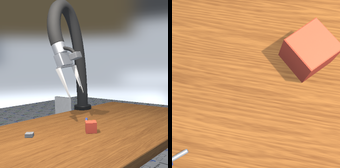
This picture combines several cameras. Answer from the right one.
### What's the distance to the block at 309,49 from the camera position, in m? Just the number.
0.232

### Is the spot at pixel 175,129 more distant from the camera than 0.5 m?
no

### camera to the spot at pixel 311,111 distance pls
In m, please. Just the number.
0.254

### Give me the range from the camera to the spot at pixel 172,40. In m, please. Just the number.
0.267

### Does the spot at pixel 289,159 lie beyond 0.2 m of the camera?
yes

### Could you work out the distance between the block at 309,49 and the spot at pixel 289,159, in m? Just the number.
0.099

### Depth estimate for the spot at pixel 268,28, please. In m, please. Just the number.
0.276

